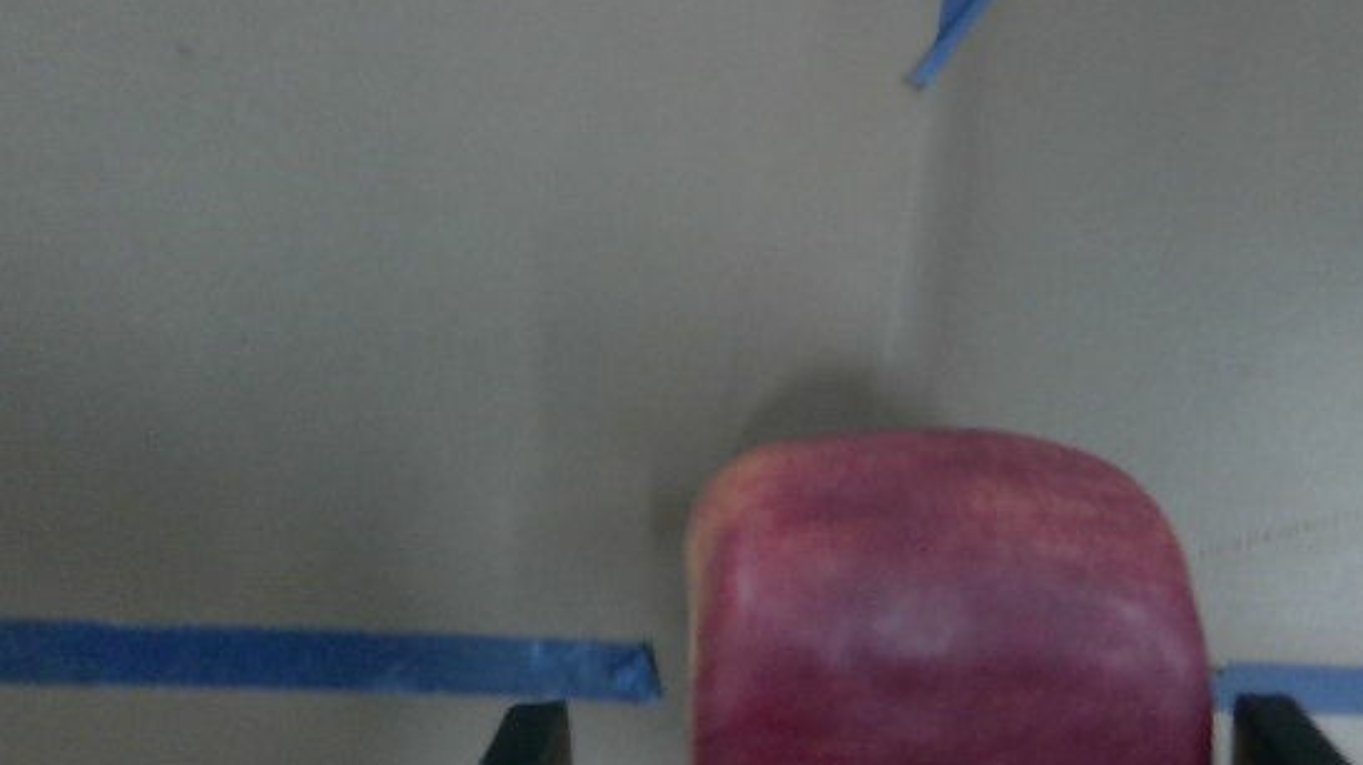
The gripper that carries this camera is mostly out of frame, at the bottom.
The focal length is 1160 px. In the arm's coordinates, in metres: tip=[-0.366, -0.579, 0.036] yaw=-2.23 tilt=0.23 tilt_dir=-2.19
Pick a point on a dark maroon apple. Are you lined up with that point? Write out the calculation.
Dark maroon apple: at (955, 703)
Where the gripper would land: (893, 730)
Offset right in the image ≈ 0.003 m
Offset up in the image ≈ 0.011 m
Image right, in the arm's axes = (cos(yaw), sin(yaw)) = (cos(-2.23), sin(-2.23)) = (-0.612, -0.790)
Image up, in the arm's axes = (-sin(yaw), cos(yaw)) = (0.790, -0.612)
Move = offset right · image right + offset up · image up = 0.003 · (-0.612, -0.790) + 0.011 · (0.790, -0.612) = (0.007, -0.009) m
Goal = tip + move = (-0.366, -0.579) + (0.007, -0.009) = (-0.359, -0.588) m
Distance to move = √(0.007² + (-0.009)²) = 0.011 m
Lined up (within 0.02 m)? 0.011 < 0.02, so yes
